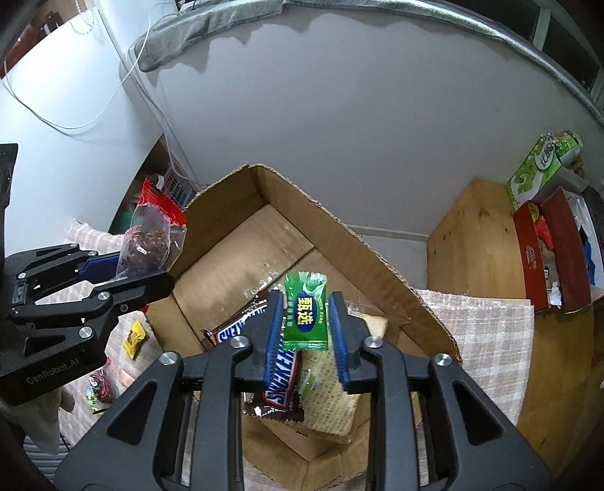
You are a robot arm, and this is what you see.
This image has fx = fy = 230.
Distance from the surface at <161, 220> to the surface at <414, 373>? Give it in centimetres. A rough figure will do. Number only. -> 15
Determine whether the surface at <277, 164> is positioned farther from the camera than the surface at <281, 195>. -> Yes.
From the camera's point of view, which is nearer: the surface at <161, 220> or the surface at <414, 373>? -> surface at <414, 373>
